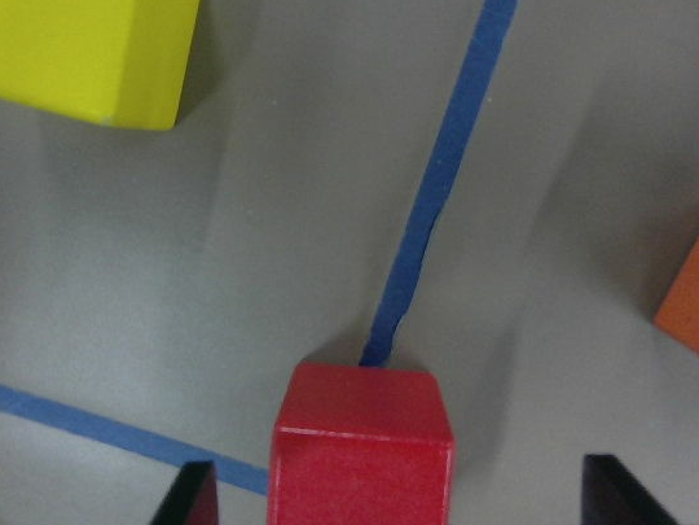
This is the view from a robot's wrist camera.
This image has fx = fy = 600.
Input: What's the as-the-crow-flies distance from point 581,42 to the red block at 361,480? Measure in inches. Number only.
Output: 5.8
Input: Can you estimate how far point 640,259 is from point 686,388? Measure in inches. Number only.
Output: 1.9
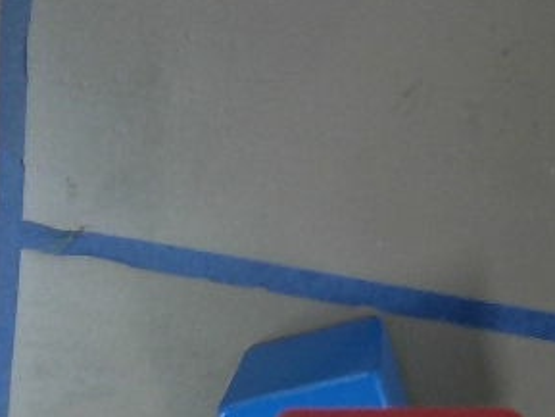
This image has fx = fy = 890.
Input: What's the as-the-crow-flies distance from point 331,210 to point 50,148? Measure in inches. Number only.
Output: 3.7
Input: Can you estimate how far point 198,235 is from the blue block at 310,392? Measure in inches. Number only.
Output: 2.9
